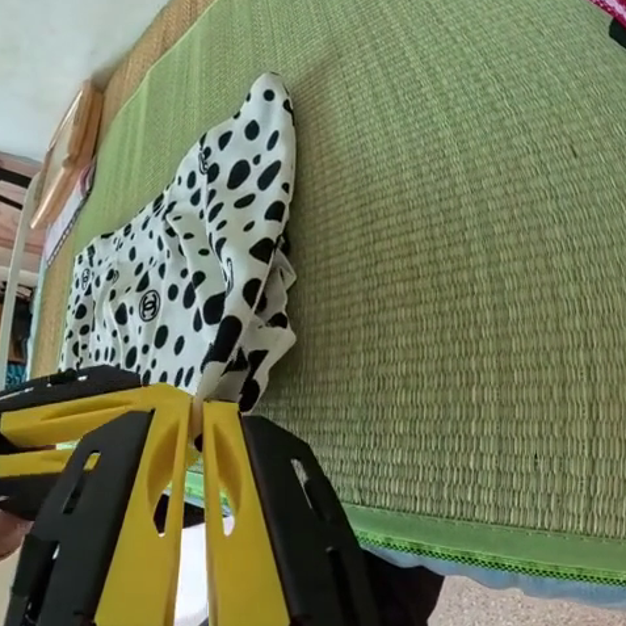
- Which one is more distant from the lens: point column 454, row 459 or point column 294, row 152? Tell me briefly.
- Looks like point column 294, row 152.
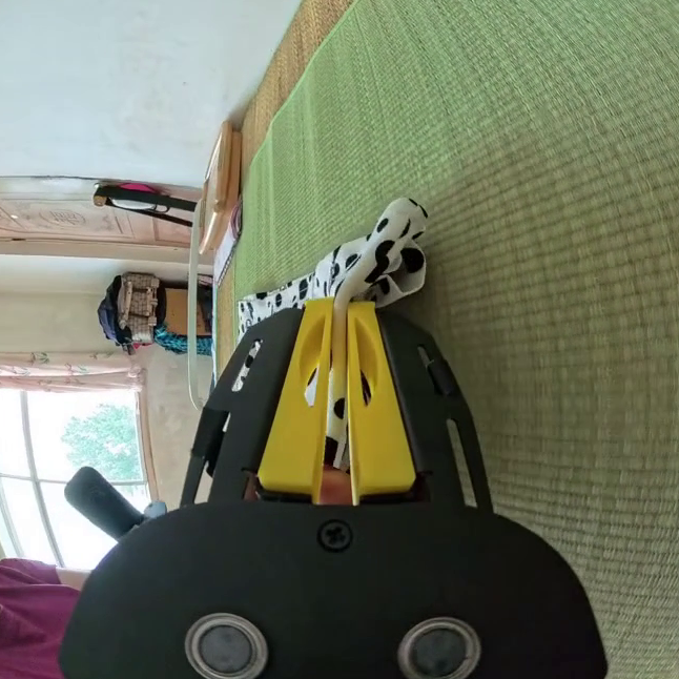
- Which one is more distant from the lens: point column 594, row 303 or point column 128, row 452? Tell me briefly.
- Looks like point column 128, row 452.
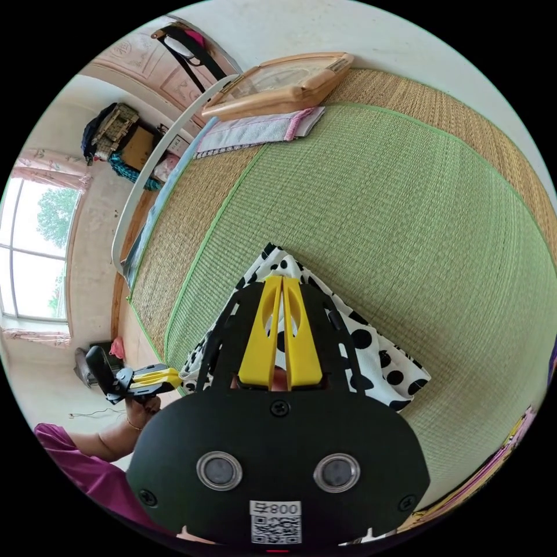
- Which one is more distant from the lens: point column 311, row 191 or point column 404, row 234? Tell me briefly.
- Looks like point column 311, row 191.
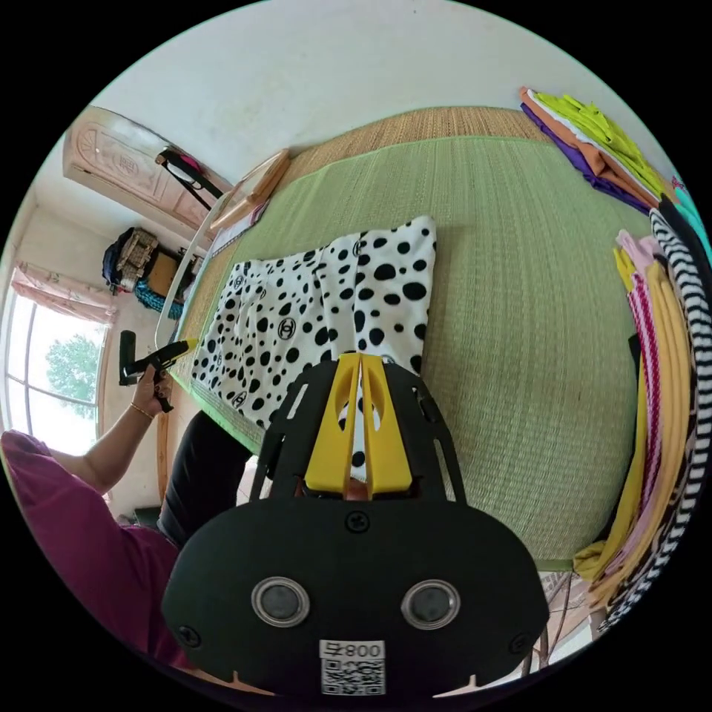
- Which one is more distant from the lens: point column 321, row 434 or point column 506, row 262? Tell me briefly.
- Looks like point column 506, row 262.
